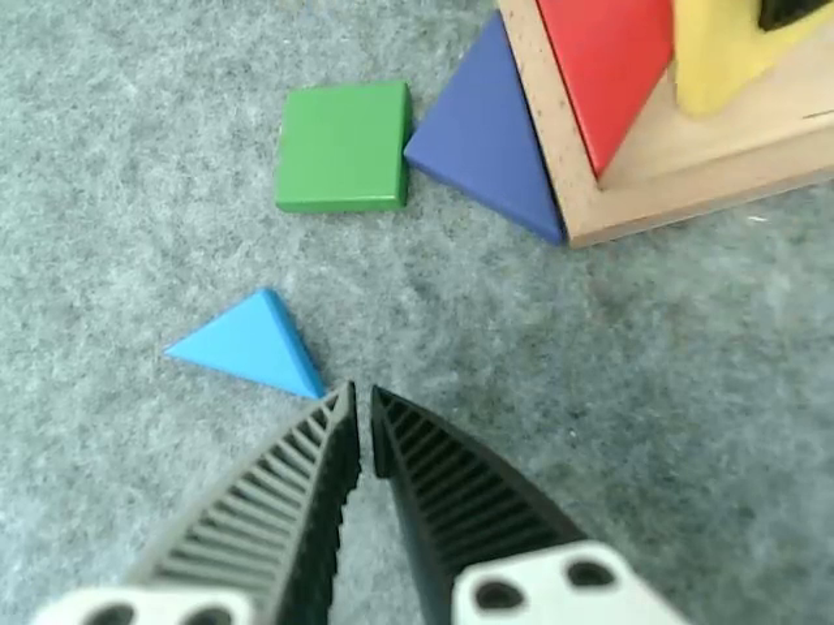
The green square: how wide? 4 cm
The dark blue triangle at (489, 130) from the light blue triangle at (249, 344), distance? 9 cm
